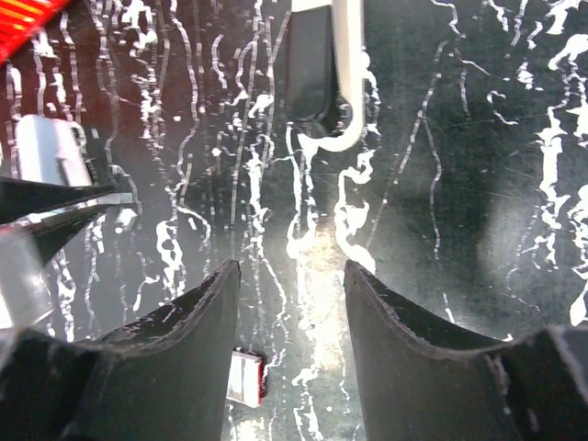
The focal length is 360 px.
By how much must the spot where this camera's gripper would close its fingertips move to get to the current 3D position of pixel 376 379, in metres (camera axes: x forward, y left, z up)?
(-0.055, -0.022, -0.022)

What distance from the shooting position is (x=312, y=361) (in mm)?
274

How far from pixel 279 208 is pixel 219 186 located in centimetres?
5.7

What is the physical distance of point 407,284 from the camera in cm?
23.8

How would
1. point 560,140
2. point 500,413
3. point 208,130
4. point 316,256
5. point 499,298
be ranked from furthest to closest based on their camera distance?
point 208,130 > point 316,256 > point 499,298 > point 560,140 > point 500,413

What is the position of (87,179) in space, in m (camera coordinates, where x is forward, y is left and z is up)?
(0.350, 0.206, 0.044)

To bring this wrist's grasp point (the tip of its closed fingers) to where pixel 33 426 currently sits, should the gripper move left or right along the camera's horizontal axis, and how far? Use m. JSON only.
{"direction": "left", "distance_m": 0.026}

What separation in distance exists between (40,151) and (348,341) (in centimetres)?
31.1

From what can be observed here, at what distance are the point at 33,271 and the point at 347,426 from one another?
0.23 m

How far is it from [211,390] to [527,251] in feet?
0.64

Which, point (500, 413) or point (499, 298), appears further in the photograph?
point (499, 298)

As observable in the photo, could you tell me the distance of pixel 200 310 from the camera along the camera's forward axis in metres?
0.09

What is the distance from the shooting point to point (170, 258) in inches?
12.66

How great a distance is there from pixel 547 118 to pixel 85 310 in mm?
434

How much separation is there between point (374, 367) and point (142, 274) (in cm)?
29.4

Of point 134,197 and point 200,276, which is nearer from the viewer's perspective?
point 200,276

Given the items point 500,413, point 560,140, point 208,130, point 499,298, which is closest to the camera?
point 500,413

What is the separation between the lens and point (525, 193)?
205 mm

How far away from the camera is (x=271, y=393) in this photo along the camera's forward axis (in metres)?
0.29

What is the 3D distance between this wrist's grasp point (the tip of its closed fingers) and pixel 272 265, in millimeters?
132

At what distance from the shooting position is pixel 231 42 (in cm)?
27.1

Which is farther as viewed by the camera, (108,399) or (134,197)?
(134,197)

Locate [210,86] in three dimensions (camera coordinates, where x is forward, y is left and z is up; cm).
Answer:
(28.4, 6.9, 10.9)

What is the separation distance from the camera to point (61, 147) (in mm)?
338

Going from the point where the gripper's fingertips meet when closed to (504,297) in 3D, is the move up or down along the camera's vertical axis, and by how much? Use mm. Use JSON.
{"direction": "down", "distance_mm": 25}

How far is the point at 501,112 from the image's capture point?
205 mm

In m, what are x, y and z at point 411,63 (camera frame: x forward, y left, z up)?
(0.222, -0.070, 0.100)
